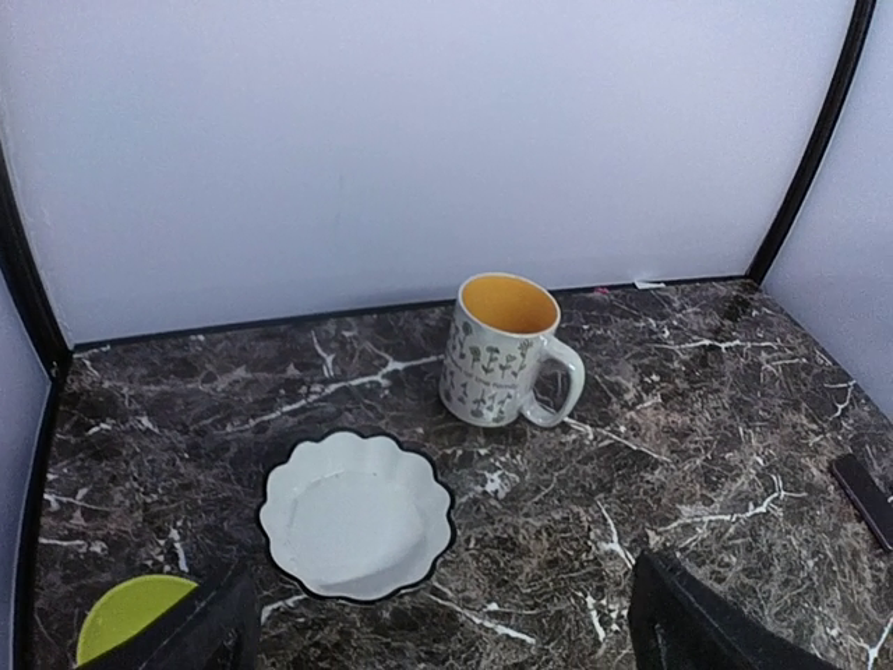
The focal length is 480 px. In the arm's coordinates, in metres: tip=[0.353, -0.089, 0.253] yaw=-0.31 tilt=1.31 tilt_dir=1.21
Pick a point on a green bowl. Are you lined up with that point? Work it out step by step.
Green bowl: pixel (137, 600)
Where the gripper would land if lowered vertically: below the image
Error right in the image ≈ -0.164 m
Error up in the image ≈ 0.038 m
Image right, in the arm's axes = (cos(yaw), sin(yaw)) = (cos(-0.31), sin(-0.31)) = (0.952, -0.305)
Image up, in the arm's axes = (-sin(yaw), cos(yaw)) = (0.305, 0.952)
Move = error right · image right + error up · image up = -0.164 · (0.952, -0.305) + 0.038 · (0.305, 0.952) = (-0.145, 0.086) m
New position = tip + move = (0.353, -0.089) + (-0.145, 0.086) = (0.208, -0.003) m
Distance to move = √((-0.145)² + 0.086²) = 0.169 m
Lined up (within 0.02 m)? 0.169 ≥ 0.02, so no
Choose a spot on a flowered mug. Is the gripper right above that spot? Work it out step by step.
Flowered mug: pixel (489, 370)
Where the gripper would land if lowered vertically: below the image
Error right in the image ≈ 0.066 m
Error up in the image ≈ 0.248 m
Image right, in the arm's axes = (cos(yaw), sin(yaw)) = (cos(-0.31), sin(-0.31)) = (0.952, -0.305)
Image up, in the arm's axes = (-sin(yaw), cos(yaw)) = (0.305, 0.952)
Move = error right · image right + error up · image up = 0.066 · (0.952, -0.305) + 0.248 · (0.305, 0.952) = (0.138, 0.216) m
New position = tip + move = (0.353, -0.089) + (0.138, 0.216) = (0.491, 0.127) m
Distance to move = √(0.138² + 0.216²) = 0.256 m
Lined up (within 0.02 m)? 0.256 ≥ 0.02, so no
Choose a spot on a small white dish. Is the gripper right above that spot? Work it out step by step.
Small white dish: pixel (355, 510)
Where the gripper would land if lowered vertically: below the image
Error right in the image ≈ -0.030 m
Error up in the image ≈ 0.151 m
Image right, in the arm's axes = (cos(yaw), sin(yaw)) = (cos(-0.31), sin(-0.31)) = (0.952, -0.305)
Image up, in the arm's axes = (-sin(yaw), cos(yaw)) = (0.305, 0.952)
Move = error right · image right + error up · image up = -0.030 · (0.952, -0.305) + 0.151 · (0.305, 0.952) = (0.017, 0.153) m
New position = tip + move = (0.353, -0.089) + (0.017, 0.153) = (0.370, 0.064) m
Distance to move = √(0.017² + 0.153²) = 0.154 m
Lined up (within 0.02 m)? 0.154 ≥ 0.02, so no
